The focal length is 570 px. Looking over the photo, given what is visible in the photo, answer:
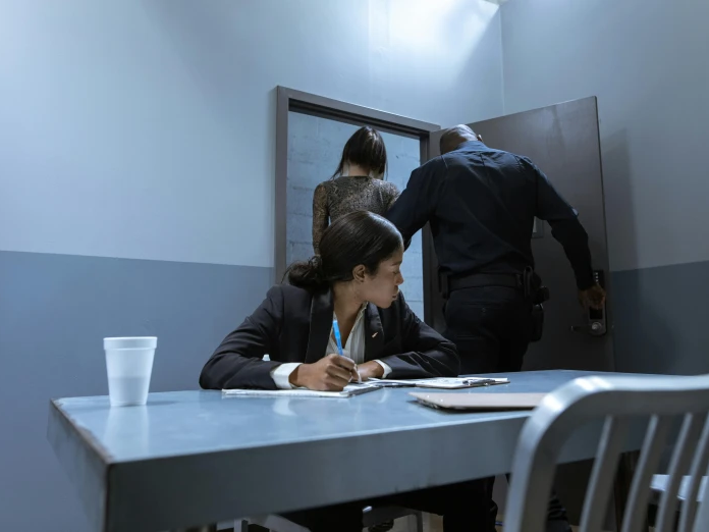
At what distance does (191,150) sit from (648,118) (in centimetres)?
223

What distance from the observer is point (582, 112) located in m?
2.84

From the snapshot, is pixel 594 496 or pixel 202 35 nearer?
pixel 594 496

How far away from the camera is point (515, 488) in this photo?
43cm

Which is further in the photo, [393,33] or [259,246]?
[393,33]

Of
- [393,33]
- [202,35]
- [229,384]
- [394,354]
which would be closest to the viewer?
[229,384]

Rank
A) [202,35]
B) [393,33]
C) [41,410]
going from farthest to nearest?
1. [393,33]
2. [202,35]
3. [41,410]

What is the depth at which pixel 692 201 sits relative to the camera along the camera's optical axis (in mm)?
2621

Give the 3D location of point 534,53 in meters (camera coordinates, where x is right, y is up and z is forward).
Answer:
(1.11, 1.32, 3.52)

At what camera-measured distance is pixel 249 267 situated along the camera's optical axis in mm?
2718

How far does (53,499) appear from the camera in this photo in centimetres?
217

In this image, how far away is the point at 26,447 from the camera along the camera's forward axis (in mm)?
2139

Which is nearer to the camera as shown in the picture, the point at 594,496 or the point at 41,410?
the point at 594,496

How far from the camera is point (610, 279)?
285 centimetres

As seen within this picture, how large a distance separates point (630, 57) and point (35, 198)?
290 centimetres

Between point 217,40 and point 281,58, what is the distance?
0.34m

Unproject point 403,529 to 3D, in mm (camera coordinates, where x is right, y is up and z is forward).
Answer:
(216, -1153, 2484)

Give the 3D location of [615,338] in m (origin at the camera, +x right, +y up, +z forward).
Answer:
(1.33, -0.37, 2.90)

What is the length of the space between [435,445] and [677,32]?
2.87 metres

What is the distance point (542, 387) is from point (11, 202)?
2.08 meters

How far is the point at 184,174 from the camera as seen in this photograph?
8.54ft

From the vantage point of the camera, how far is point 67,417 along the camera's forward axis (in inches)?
31.1

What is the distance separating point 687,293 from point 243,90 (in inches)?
90.3
